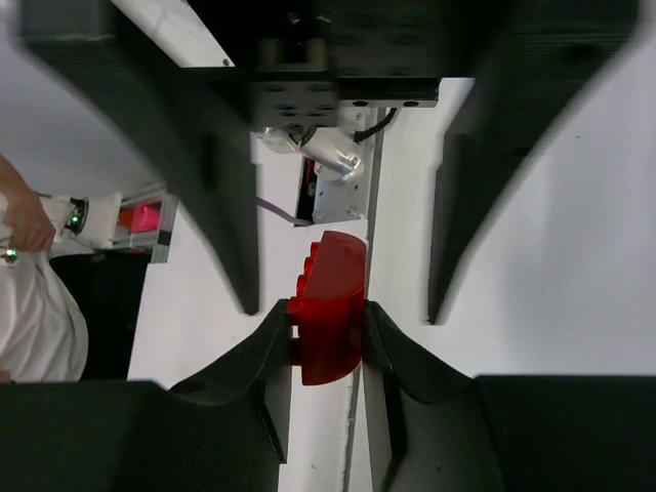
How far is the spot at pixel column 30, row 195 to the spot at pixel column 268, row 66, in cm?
About 103.0cm, straight-line.
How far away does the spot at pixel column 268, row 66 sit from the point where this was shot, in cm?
Roughly 12.3cm from the viewpoint.
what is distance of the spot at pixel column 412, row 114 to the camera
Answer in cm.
46.3cm from the camera.
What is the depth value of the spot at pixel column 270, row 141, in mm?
About 425mm from the camera.
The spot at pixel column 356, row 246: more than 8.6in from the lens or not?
no
